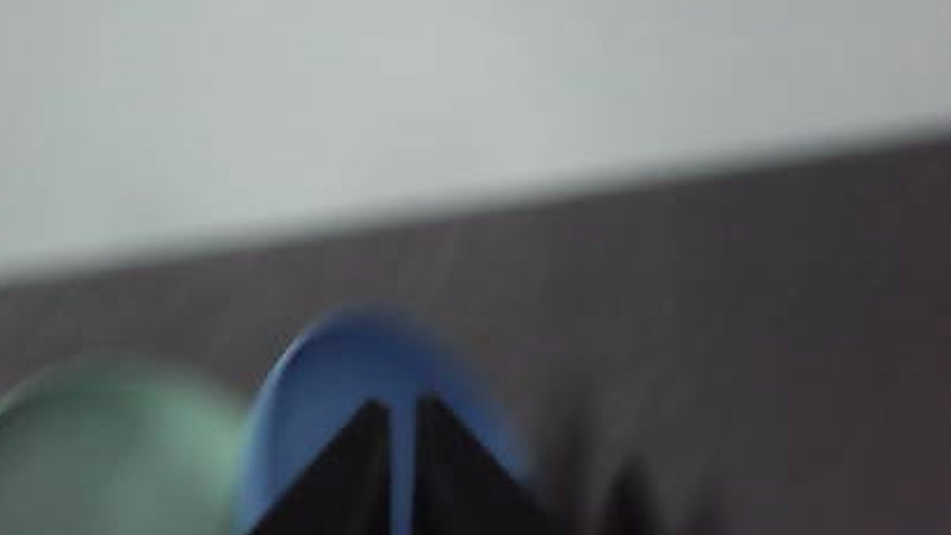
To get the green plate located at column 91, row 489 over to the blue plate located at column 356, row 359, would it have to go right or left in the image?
Right.
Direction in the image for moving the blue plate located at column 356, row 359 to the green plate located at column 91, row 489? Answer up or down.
Down.
